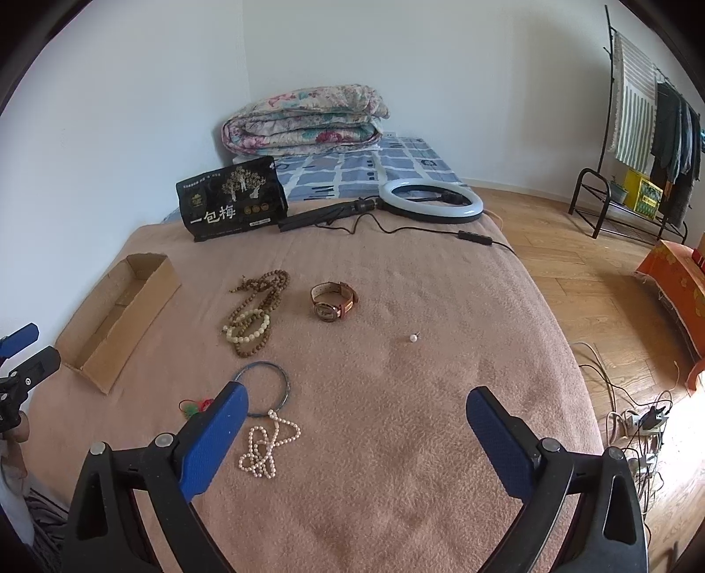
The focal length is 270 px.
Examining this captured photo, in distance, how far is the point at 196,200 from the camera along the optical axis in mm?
482

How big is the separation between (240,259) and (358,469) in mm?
403

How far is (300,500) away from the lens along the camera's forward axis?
0.634ft

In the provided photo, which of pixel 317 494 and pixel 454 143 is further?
pixel 454 143

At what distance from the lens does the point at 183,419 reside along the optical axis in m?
0.247

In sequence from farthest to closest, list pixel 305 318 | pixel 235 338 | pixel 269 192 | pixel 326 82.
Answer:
pixel 326 82 > pixel 269 192 > pixel 305 318 > pixel 235 338

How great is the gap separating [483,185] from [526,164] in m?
0.372

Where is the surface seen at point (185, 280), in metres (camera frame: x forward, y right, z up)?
(0.435, -0.316, 0.049)

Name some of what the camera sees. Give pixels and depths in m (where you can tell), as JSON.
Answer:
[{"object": "open cardboard box", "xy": [119, 317]}, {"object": "thin blue bangle", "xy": [269, 383]}, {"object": "clothes rack", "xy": [606, 192]}, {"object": "white pearl string", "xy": [267, 445]}, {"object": "pink blanket", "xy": [397, 440], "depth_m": 0.233}, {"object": "brown-strapped watch", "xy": [334, 301]}]

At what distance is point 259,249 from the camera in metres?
0.485

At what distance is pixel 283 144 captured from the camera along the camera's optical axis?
1017 millimetres

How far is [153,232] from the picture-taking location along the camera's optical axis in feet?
1.962

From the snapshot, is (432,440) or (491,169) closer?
(432,440)

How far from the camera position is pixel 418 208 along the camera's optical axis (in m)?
0.515

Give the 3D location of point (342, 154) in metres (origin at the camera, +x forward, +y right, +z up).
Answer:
(1.034, -0.053, 0.650)

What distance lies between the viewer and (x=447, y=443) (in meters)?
0.224

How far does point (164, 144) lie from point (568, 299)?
1597 mm

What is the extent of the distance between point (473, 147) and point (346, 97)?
949mm
